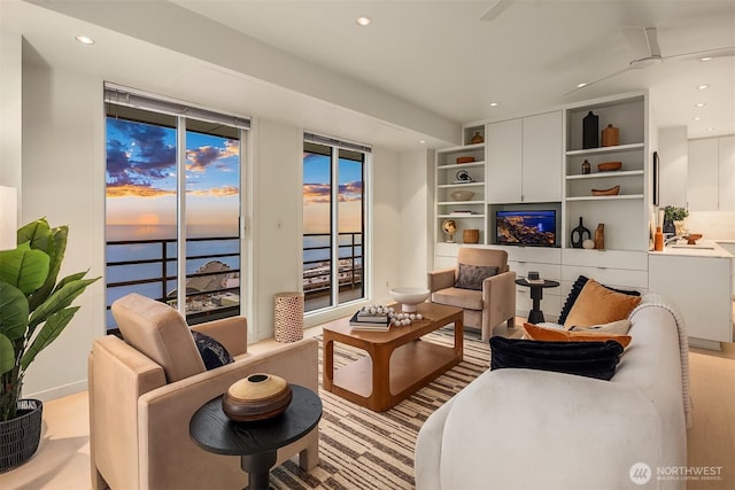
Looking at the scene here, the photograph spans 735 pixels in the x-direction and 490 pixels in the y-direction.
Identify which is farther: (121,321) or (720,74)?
(720,74)

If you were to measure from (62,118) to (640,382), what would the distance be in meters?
3.72

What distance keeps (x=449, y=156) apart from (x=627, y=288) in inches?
123

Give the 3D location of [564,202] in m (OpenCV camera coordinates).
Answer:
(2.46, -0.53, 4.70)

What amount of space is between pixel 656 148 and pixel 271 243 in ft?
17.6

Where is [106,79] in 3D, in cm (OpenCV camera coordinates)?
(-205, -130, 295)

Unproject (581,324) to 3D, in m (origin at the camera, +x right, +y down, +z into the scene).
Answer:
(1.34, 0.50, 2.35)

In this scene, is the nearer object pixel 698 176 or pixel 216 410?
pixel 216 410

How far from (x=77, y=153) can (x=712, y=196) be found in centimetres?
852

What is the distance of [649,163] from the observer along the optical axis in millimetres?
4176

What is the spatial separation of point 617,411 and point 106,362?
6.15ft

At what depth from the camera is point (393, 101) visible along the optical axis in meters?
4.32

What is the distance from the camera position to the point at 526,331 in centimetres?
171

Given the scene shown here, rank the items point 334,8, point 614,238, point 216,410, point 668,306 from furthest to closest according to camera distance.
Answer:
point 614,238 → point 334,8 → point 668,306 → point 216,410

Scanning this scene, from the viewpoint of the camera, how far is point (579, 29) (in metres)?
2.86

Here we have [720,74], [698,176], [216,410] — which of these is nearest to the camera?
[216,410]

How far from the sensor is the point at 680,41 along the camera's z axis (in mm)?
3055

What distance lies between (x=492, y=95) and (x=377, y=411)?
12.0 ft

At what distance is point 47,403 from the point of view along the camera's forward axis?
2689mm

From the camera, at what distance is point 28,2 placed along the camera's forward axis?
77.1 inches

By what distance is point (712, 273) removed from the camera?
370 cm

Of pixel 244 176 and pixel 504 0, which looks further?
pixel 244 176

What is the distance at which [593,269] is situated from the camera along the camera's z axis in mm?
4484
